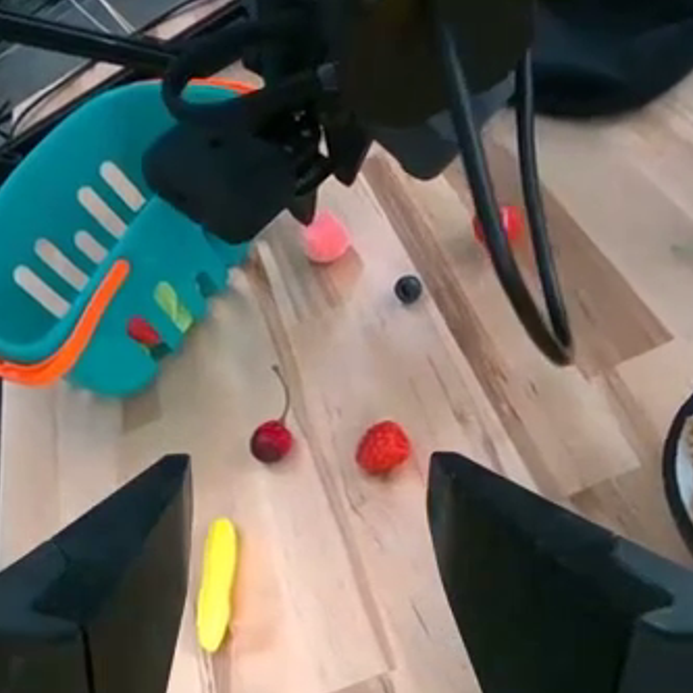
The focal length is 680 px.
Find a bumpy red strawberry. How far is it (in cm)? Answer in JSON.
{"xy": [381, 448], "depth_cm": 33.5}
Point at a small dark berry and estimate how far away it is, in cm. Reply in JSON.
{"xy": [411, 284], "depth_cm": 39.1}
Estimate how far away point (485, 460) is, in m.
0.324
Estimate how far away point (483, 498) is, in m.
0.086
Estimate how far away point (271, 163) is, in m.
0.283
